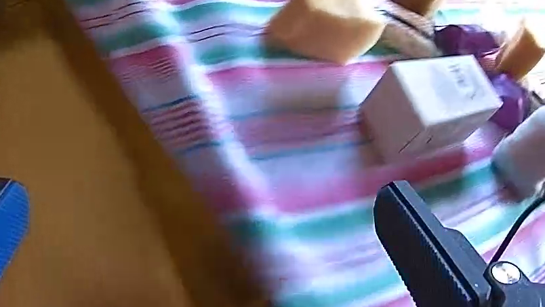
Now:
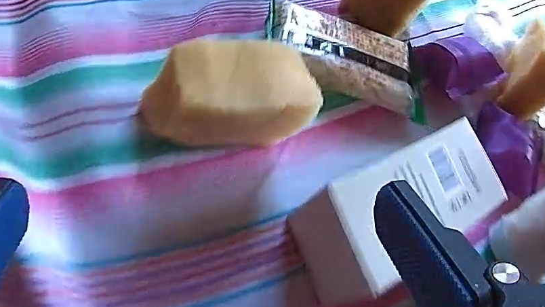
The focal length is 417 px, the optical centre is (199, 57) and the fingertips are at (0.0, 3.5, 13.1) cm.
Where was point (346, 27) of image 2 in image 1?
[391, 5]
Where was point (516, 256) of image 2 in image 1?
[514, 162]
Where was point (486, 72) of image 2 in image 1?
[486, 44]
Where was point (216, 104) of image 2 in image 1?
[329, 9]
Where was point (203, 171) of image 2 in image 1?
[306, 71]
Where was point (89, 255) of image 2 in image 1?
[234, 111]
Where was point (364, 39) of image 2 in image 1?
[403, 13]
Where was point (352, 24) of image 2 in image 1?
[395, 4]
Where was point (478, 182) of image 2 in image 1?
[482, 89]
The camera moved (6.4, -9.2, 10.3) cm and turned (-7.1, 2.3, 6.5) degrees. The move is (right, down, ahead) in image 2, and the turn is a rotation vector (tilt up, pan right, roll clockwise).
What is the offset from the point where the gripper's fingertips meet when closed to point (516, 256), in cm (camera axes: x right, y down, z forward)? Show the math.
In image 1: (514, 162)
Lens distortion: too large to triangulate
Estimated depth: about 16.9 cm
Right of the camera: about 18.4 cm
Down from the camera: about 11.5 cm
From the fingertips = (right, down, depth) - fingertips = (18.4, 11.5, 16.9) - (0.0, 3.5, 13.1) = (18.4, 8.0, 3.8) cm
If I closed now, would that point be between the fingertips? no
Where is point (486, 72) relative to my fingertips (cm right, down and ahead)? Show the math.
In image 1: (486, 44)
Lens distortion: too large to triangulate
Estimated depth: about 22.5 cm
Right of the camera: about 18.7 cm
Down from the camera: about 0.9 cm
From the fingertips = (right, down, depth) - fingertips = (18.7, 0.9, 22.5) - (0.0, 3.5, 13.1) = (18.7, -2.6, 9.4) cm
If I closed now, would that point be between the fingertips? no
